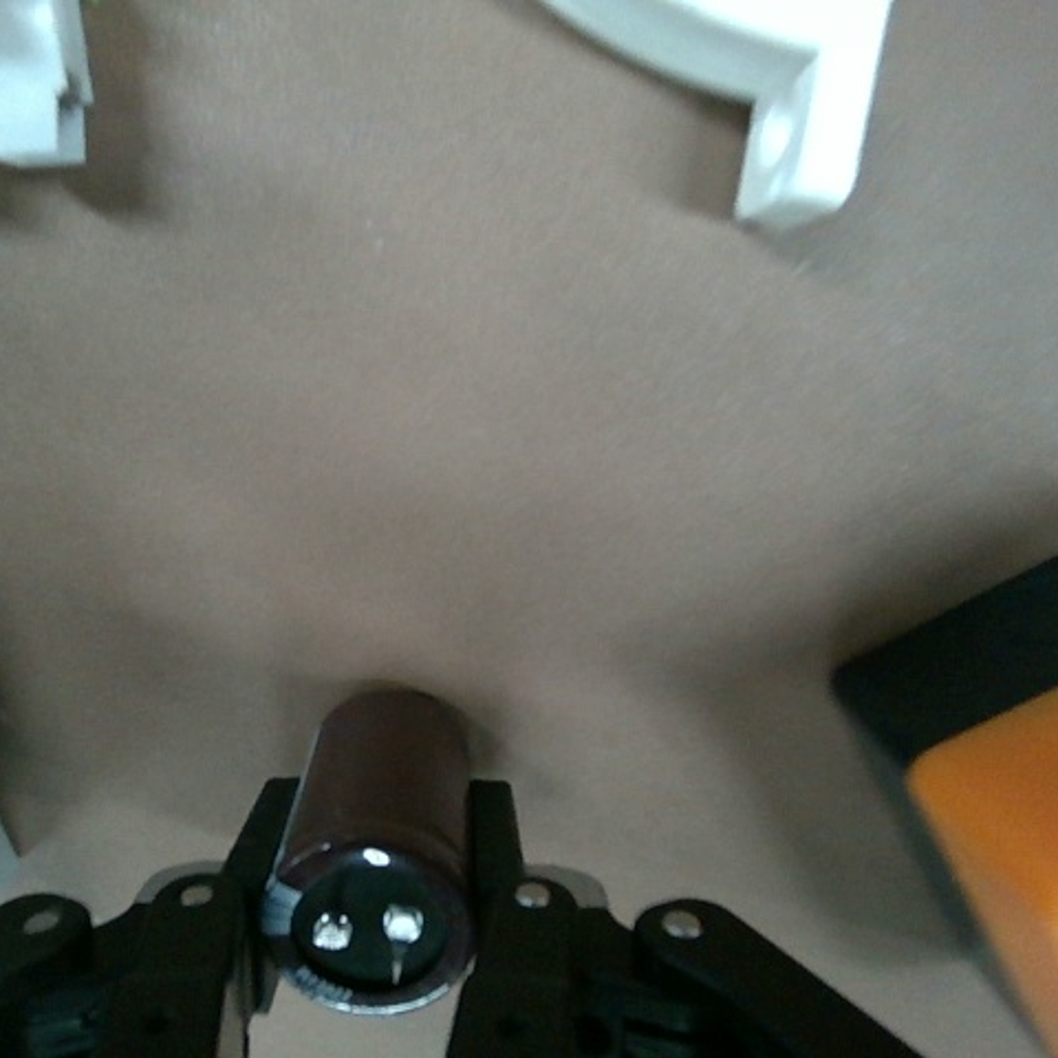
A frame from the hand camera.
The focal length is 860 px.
compared to the small white curved bracket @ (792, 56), the capacitor is more to the left in this shot.
The way the capacitor must go, vertically in the frame, to land at the small white curved bracket is up.
